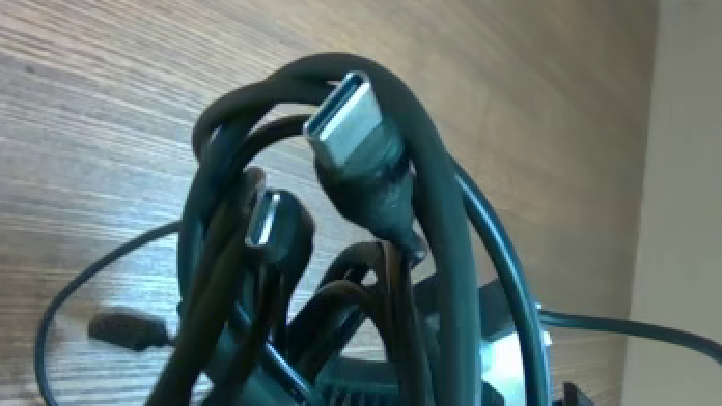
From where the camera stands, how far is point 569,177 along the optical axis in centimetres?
70.6

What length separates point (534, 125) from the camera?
0.63 m

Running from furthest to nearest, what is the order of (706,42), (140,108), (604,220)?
1. (706,42)
2. (604,220)
3. (140,108)

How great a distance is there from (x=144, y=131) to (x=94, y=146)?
2.5 centimetres

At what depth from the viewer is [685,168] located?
2.921 feet

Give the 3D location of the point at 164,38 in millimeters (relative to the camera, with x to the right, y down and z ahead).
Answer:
(-88, -75, 326)

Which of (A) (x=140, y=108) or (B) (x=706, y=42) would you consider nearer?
(A) (x=140, y=108)

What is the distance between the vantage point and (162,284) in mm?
328

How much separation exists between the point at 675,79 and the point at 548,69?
1.239ft

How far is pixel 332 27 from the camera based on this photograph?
413mm

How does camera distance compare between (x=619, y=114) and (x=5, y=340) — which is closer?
(x=5, y=340)

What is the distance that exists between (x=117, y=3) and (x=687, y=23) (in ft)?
2.79

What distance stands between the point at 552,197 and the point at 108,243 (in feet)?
1.57

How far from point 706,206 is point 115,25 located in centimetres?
80.7

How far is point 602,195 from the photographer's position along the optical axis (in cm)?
79.2

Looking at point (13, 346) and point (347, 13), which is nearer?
point (13, 346)

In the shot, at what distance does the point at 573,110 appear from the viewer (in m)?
0.71

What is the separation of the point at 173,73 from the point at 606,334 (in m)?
0.69

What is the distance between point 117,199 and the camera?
31.0 cm

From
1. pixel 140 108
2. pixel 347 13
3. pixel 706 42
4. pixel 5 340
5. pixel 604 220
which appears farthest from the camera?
pixel 706 42

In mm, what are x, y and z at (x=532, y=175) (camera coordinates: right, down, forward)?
(164, -27, 632)

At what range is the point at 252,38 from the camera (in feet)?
1.20

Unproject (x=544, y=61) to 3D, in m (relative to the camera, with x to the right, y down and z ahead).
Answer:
(0.180, -0.138, 0.646)
